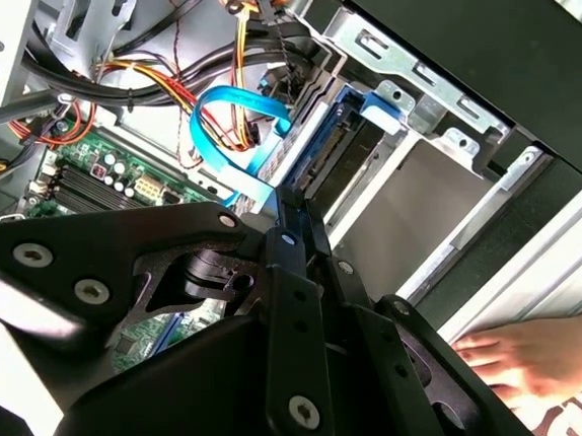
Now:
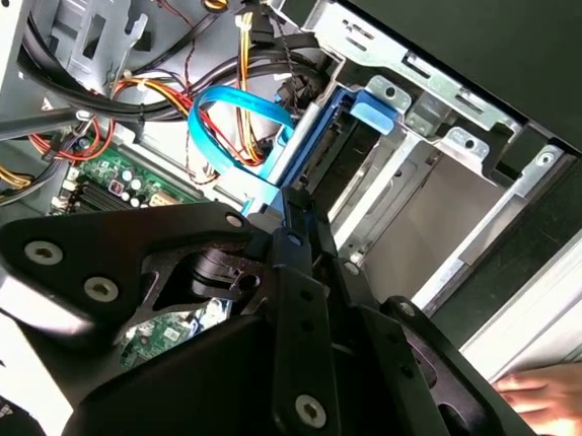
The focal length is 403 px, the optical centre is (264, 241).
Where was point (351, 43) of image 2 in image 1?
[367, 51]
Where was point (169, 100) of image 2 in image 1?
[160, 85]
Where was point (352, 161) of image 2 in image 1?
[357, 156]
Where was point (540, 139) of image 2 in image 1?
[525, 141]
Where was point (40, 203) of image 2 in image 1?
[12, 187]
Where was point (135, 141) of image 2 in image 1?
[116, 123]
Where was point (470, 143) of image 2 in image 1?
[464, 142]
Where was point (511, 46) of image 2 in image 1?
[508, 61]
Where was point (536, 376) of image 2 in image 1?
[490, 335]
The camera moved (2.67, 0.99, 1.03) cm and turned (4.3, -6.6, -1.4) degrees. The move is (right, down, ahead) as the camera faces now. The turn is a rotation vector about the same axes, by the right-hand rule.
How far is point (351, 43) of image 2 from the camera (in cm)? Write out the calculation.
Match in image 1: (367, 51)
Lens distortion: small
Without the rotation = (367, 51) rotated by (-4.3, 6.6, 1.4) degrees = (418, 84)
Shift in x = 418 - 351 = 67 px
Pixels from centre = 418 - 264 = 154 px
Depth = (focal length * move right - pixels from centre * move ahead) / shift = (403 * 2.67 - 154 * 1.03) / 67 = (1076.01 - 158.62) / 67 = 917.39 / 67 = 13.7 cm
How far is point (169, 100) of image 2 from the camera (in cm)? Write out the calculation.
Match in image 1: (160, 85)
Lens distortion: small
Without the rotation = (160, 85) rotated by (-4.3, 6.6, 1.4) degrees = (214, 120)
Shift in x = 214 - 169 = 45 px
Pixels from centre = 214 - 264 = -50 px
Depth = (focal length * move right - pixels from centre * move ahead) / shift = (403 * 2.67 - (-50) * 1.03) / 45 = (1076.01 - (-51.5)) / 45 = 1127.51 / 45 = 25.1 cm
